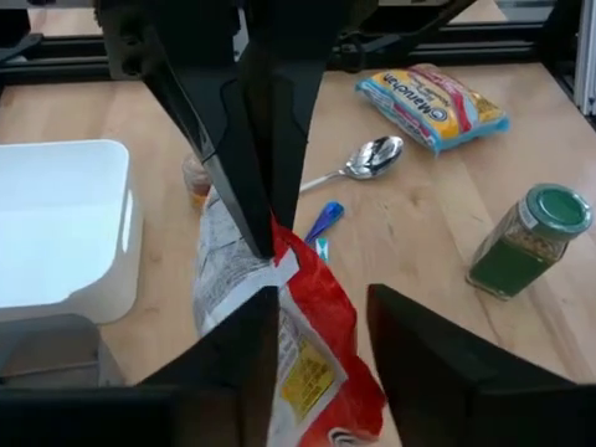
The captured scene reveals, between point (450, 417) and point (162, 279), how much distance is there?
0.324 meters

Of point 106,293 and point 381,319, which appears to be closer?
point 381,319

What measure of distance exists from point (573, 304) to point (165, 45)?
404 millimetres

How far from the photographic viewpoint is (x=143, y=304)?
339mm

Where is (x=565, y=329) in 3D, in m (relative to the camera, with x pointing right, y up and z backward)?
(0.231, -0.092, -0.353)

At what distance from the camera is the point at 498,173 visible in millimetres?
451

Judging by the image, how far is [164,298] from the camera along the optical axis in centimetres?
34.3

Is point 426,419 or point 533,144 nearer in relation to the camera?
point 426,419

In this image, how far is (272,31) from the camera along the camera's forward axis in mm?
107

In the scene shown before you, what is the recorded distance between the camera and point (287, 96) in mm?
115

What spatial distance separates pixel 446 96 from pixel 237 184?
1.322 ft

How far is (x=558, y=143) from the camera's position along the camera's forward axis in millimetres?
484

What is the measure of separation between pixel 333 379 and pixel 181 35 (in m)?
0.097

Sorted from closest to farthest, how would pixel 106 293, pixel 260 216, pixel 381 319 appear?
pixel 381 319, pixel 260 216, pixel 106 293

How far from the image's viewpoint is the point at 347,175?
43.4cm

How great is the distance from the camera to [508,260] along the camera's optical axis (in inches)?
12.73

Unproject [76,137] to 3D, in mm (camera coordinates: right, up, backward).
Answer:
(-250, 97, -441)
